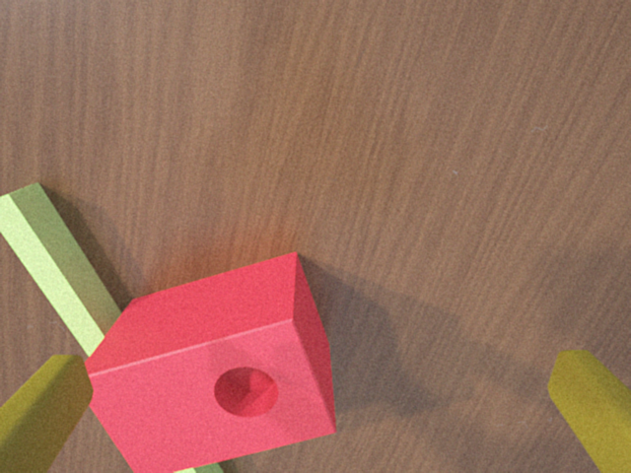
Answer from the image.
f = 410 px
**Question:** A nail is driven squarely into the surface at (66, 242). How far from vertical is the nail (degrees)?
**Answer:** 90°

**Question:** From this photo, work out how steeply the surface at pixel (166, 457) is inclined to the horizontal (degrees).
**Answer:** 0°

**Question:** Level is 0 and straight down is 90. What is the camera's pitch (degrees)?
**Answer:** 68°

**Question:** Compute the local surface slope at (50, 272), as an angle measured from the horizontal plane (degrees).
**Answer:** 0°

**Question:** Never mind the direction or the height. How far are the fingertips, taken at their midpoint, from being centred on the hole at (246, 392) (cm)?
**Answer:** 3.4cm

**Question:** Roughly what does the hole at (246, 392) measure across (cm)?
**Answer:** 1.8cm

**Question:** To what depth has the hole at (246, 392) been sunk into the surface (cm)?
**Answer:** 1.1cm

